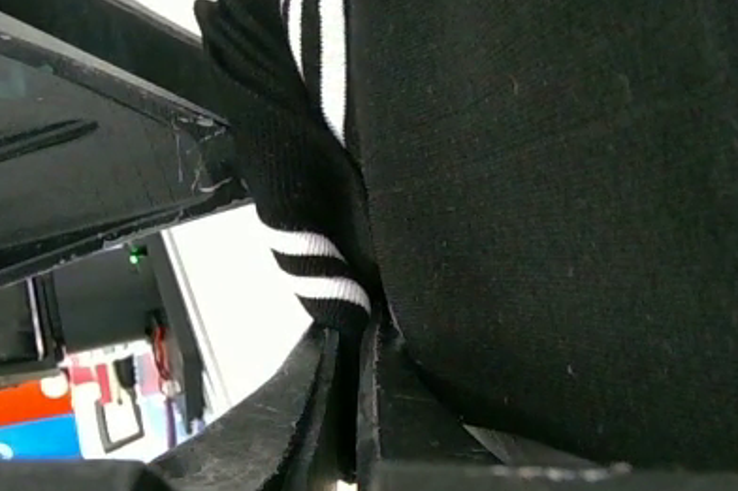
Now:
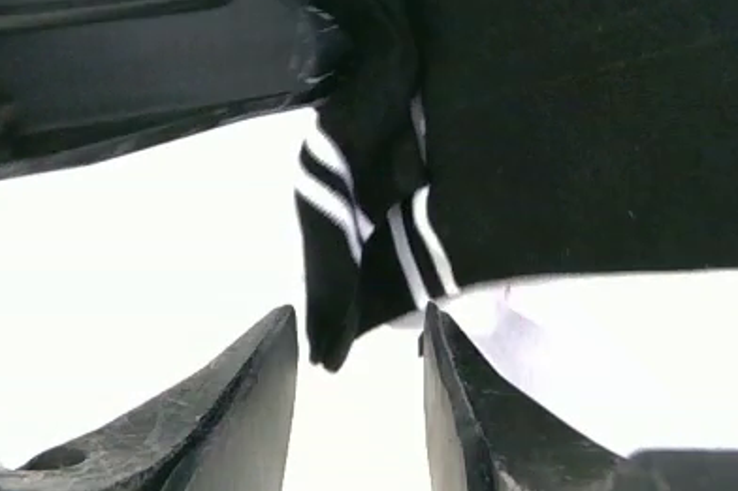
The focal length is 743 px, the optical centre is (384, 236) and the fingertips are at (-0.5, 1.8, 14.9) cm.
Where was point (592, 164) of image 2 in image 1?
[528, 282]
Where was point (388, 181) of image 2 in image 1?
[360, 254]
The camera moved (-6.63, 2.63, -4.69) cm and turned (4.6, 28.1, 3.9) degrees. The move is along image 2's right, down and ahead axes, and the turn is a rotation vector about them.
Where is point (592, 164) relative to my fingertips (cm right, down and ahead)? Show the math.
Match in image 1: (528, 282)
Lens distortion: small
Corrected for the turn = (528, 282) rotated by (-4.6, -28.1, -3.9) degrees = (160, 348)
Shift in x = 160 - 592 = -432 px
Pixels from centre = 160 - 384 = -224 px
Depth = (focal length * move right - pixels from centre * move ahead) / shift = (743 * (-6.63) - (-224) * (-4.69)) / (-432) = (-4926.09 - 1050.56) / (-432) = -5976.65 / (-432) = 13.8 cm
Right of the camera = (x - centre x) * depth / focal length = (592 - 384) * 13.8 / 743 = 3.9 cm
Down from the camera = (y - centre y) * depth / focal length = (164 - 236) * 13.8 / 743 = -1.3 cm
Offset = (right, down, depth) - fingertips = (3.9, -1.3, 13.8) - (-0.5, 1.8, 14.9) = (4.4, -3.1, -1.1) cm
Would closing now pinch that exact spot? no
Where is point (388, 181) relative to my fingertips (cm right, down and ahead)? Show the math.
Match in image 1: (360, 254)
Lens distortion: small
Corrected for the turn = (360, 254) rotated by (-4.6, -28.1, -3.9) degrees = (-41, 338)
Shift in x = -41 - 388 = -429 px
Pixels from centre = -41 - 384 = -425 px
Depth = (focal length * move right - pixels from centre * move ahead) / shift = (743 * (-6.63) - (-425) * (-4.69)) / (-429) = (-4926.09 - 1993.25) / (-429) = -6919.34 / (-429) = 16.1 cm
Right of the camera = (x - centre x) * depth / focal length = (388 - 384) * 16.1 / 743 = 0.1 cm
Down from the camera = (y - centre y) * depth / focal length = (181 - 236) * 16.1 / 743 = -1.2 cm
Offset = (right, down, depth) - fingertips = (0.1, -1.2, 16.1) - (-0.5, 1.8, 14.9) = (0.6, -3.0, 1.2) cm
Would closing now pinch that exact spot? no
